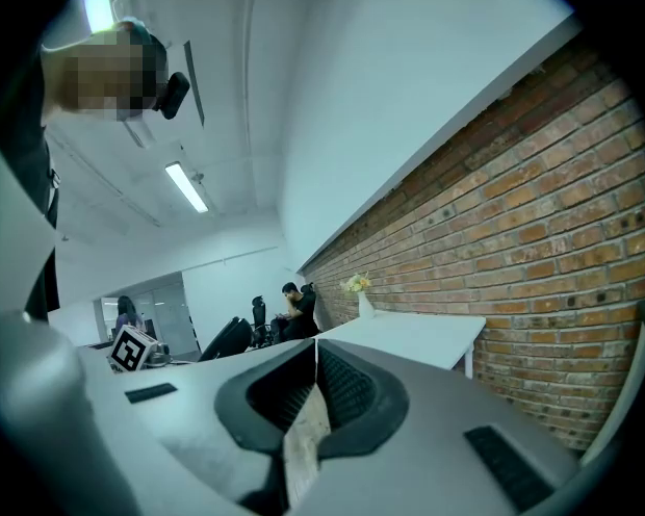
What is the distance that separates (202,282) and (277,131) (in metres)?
2.963

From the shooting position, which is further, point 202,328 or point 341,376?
point 202,328

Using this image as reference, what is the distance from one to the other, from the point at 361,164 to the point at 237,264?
2954 millimetres

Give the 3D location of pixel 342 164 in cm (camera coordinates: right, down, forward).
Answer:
(12.4, -56.4, 86.5)

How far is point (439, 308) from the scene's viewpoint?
2.120ft

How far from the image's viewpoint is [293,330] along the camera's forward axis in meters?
1.977

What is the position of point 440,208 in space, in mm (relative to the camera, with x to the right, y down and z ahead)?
(496, -207, 555)

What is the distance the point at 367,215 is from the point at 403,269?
41.8 centimetres

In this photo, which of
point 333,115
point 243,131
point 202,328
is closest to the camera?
point 333,115

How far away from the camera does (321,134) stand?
962mm

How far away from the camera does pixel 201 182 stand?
6.618 feet

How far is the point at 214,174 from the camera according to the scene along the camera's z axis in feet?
6.504

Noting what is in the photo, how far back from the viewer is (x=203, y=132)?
4.275 feet

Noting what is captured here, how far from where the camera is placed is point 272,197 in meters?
3.032

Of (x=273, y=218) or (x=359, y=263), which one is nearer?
(x=359, y=263)

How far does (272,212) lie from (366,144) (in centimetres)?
299.3

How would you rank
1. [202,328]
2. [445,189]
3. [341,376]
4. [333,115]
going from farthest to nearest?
1. [202,328]
2. [333,115]
3. [445,189]
4. [341,376]

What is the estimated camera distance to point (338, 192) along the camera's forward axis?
0.993 meters

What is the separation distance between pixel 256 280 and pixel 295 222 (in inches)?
61.17

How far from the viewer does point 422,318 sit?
0.699 m

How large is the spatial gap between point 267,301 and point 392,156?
3.013 m

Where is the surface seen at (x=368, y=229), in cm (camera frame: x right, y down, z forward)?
(31.4, -19.4, 103.2)

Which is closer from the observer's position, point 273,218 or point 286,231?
point 286,231
